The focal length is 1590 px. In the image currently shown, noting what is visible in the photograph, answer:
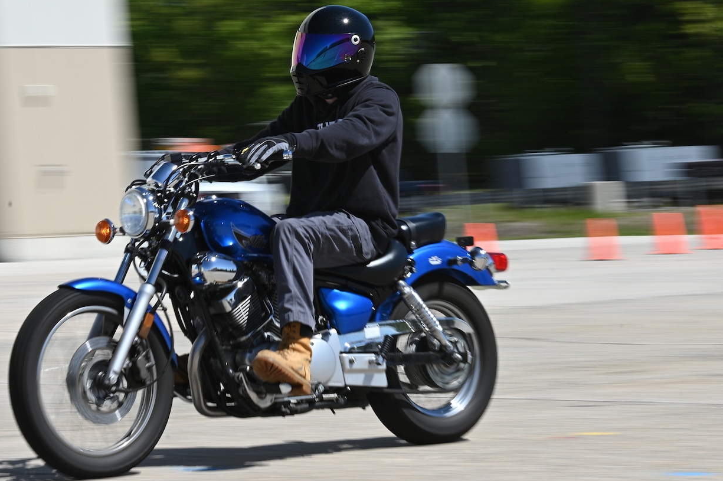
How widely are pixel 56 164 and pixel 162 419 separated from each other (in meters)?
19.2

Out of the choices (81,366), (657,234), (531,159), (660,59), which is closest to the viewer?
(81,366)

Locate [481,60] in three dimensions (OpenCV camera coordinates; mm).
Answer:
(4174, -6241, 55119)

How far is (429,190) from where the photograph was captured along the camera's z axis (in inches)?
1615

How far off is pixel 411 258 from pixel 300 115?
2.61 feet

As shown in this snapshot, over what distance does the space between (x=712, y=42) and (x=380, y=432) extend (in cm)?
4193

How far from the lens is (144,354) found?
623 centimetres

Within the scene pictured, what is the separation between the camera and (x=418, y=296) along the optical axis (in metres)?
6.93

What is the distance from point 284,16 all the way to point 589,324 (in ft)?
153

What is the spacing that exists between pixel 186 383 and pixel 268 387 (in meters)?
0.35

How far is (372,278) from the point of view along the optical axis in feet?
22.1

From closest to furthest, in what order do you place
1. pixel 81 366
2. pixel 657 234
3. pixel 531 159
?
pixel 81 366
pixel 657 234
pixel 531 159

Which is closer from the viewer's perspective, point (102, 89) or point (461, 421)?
point (461, 421)

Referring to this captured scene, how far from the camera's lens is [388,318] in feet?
22.6

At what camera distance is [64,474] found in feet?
20.3

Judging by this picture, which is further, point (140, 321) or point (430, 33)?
point (430, 33)

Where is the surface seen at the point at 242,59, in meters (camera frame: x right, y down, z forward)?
(-4.27, -6.50, 57.20)

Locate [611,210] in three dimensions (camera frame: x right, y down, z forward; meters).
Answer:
(5.09, -0.60, 32.44)

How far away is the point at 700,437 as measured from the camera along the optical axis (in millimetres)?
6953

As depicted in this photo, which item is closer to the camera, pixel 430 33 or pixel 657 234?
pixel 657 234

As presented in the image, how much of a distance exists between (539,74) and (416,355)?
47.2 metres

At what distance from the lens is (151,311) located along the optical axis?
6.19m

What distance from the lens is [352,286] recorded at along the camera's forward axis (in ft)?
22.3
